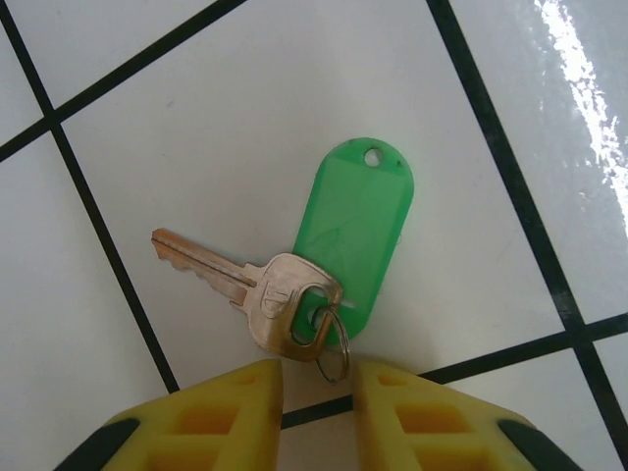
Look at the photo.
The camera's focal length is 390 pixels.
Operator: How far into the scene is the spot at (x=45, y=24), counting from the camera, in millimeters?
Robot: 103 mm.
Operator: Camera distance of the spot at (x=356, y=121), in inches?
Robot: 3.4 in.
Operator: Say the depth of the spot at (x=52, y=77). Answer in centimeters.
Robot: 10.4 cm.
